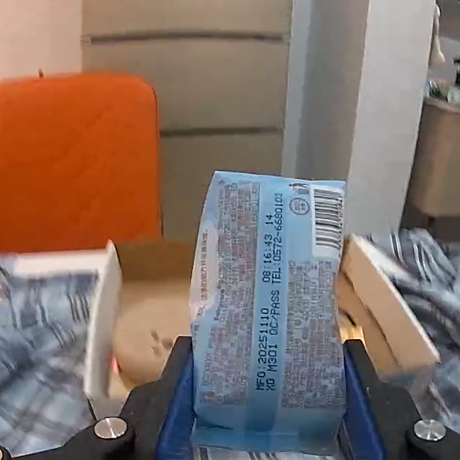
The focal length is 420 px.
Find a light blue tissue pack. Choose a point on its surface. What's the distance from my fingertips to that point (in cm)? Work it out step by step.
Where the fingertips would meet: pixel (263, 350), depth ≈ 13.1 cm
Light blue tissue pack: pixel (264, 323), depth ≈ 10.9 cm
Ahead = object depth − fingertip depth = 10.9 − 13.1 = -2.2 cm
Right of the fingertips ≈ 0.0 cm
Down from the fingertips ≈ -1.3 cm
Total distance = √(ahead² + right² + down²) = √((-2.2)² + 0.0² + (-1.3)²) = 2.6 cm
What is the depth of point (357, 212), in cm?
136.7
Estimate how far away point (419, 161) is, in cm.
143.4
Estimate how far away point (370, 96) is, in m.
1.182
